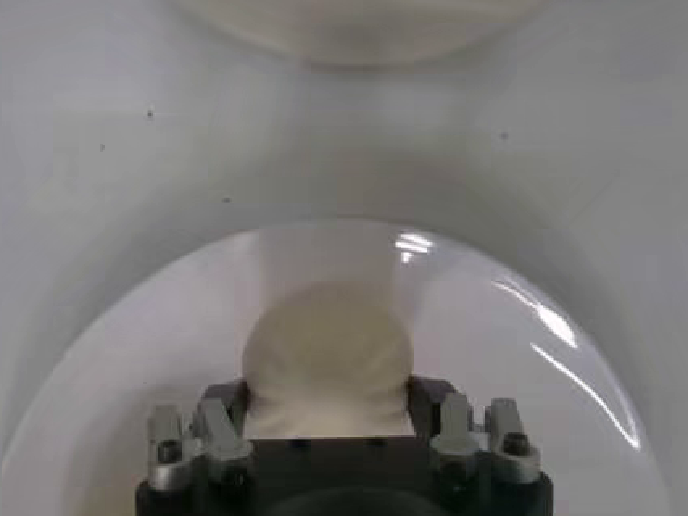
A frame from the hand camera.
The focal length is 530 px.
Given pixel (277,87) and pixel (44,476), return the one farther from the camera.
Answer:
pixel (277,87)
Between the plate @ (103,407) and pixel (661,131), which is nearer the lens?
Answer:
the plate @ (103,407)
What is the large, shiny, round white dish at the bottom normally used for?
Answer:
Serving food
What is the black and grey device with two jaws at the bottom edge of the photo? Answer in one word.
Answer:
Gripper
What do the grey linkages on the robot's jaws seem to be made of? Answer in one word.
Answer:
Metal
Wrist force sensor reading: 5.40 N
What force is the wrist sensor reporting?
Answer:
5.40 N
